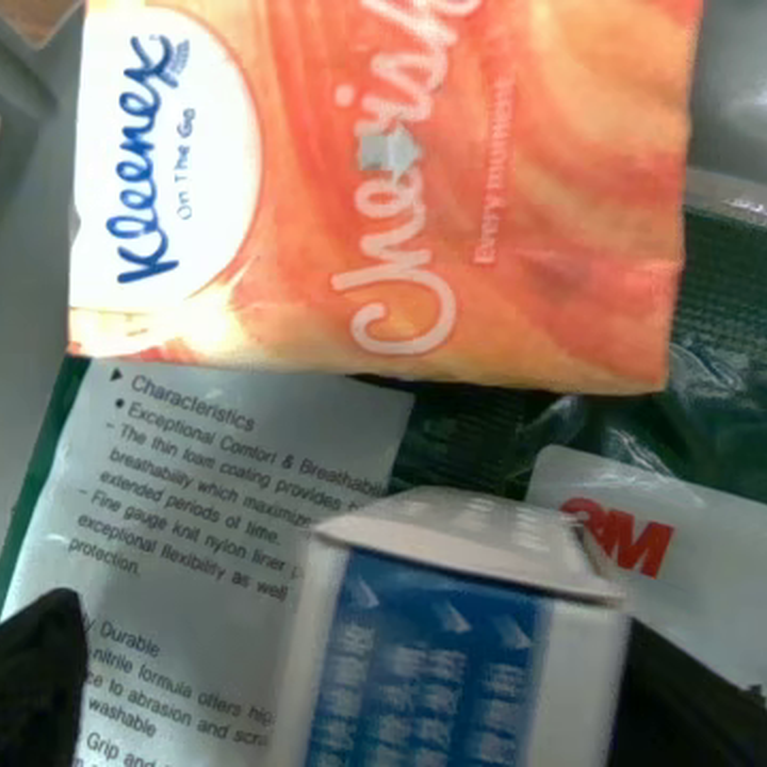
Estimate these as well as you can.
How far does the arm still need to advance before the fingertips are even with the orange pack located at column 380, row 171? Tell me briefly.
0.4in forward.
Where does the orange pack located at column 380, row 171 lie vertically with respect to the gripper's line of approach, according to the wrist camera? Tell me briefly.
About 2.3in up.
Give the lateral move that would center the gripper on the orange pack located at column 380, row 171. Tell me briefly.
From here, 0.3in to the right.
